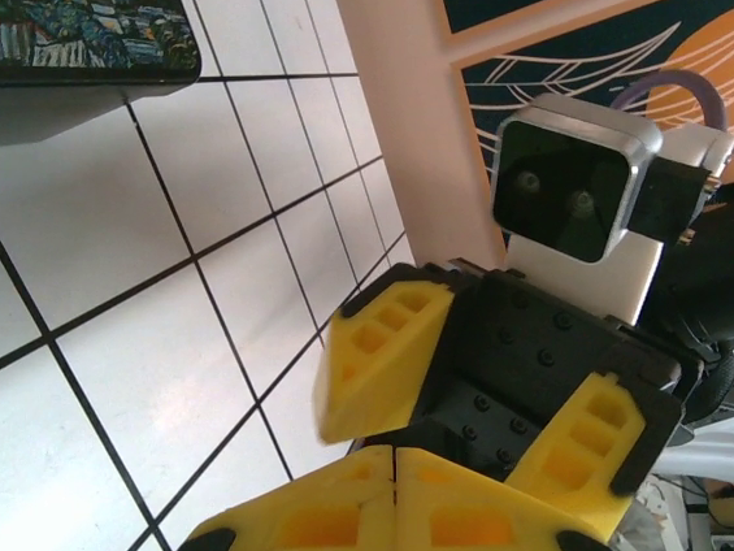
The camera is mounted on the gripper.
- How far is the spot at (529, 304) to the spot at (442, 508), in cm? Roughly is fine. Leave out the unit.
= 12
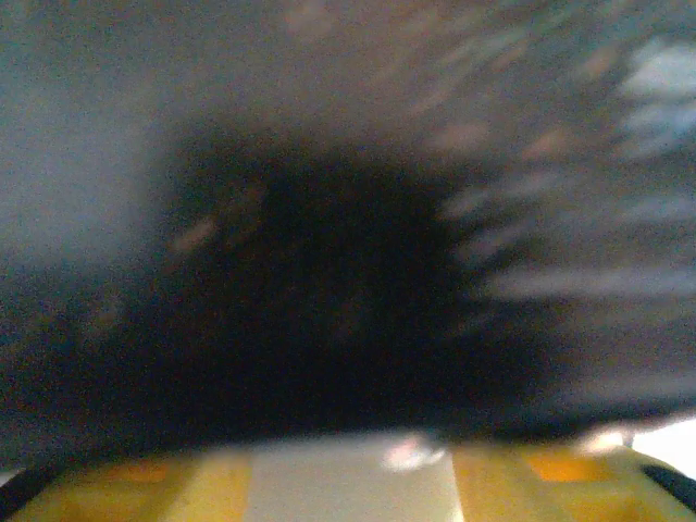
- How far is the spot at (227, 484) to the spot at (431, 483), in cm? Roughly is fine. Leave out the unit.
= 5
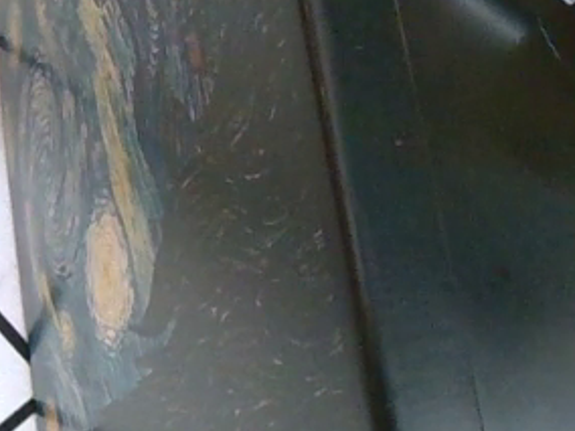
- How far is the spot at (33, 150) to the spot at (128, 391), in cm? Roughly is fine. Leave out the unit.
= 9
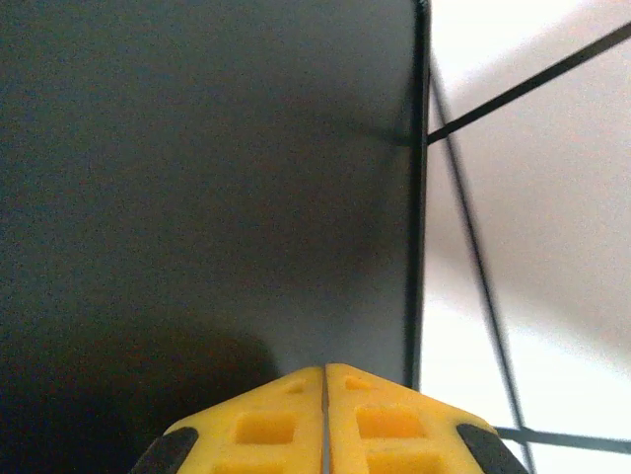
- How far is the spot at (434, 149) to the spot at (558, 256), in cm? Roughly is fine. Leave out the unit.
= 5
